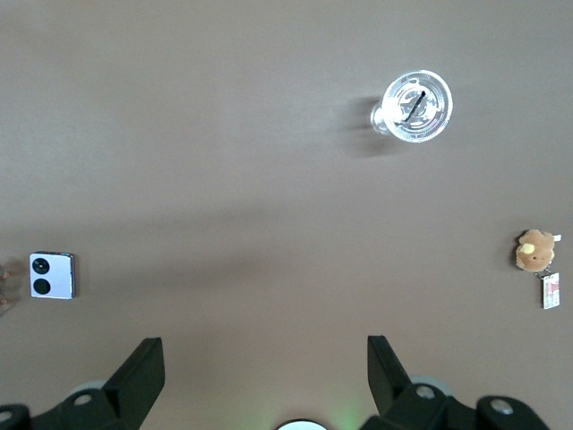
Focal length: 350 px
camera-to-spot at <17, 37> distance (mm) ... 583
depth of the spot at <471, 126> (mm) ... 613
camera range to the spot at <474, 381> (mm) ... 696
